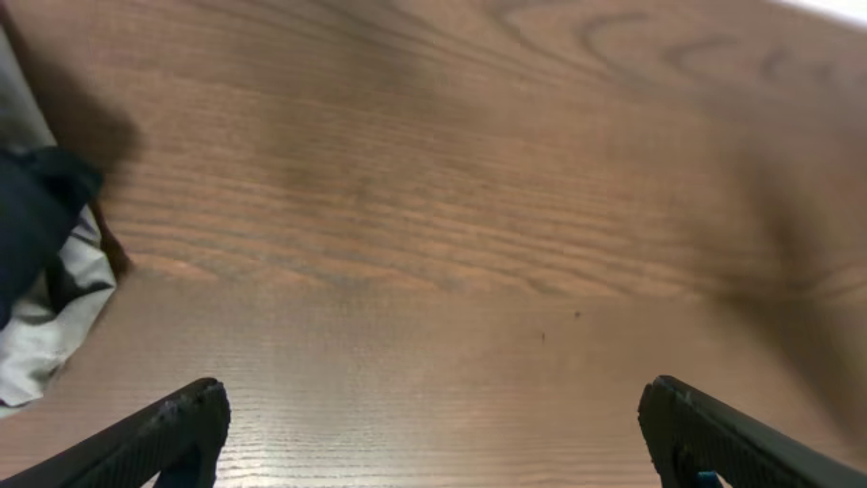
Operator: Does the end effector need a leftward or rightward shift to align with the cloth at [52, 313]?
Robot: The cloth at [52, 313]? left.
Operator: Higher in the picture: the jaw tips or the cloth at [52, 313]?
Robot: The cloth at [52, 313] is higher in the picture.
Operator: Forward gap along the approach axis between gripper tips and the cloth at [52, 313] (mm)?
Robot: I'd say 127 mm.
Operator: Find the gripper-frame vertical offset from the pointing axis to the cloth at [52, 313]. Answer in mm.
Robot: Move 67 mm down.
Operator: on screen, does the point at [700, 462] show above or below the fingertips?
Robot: The point at [700, 462] appears below the fingertips in the 2D image.
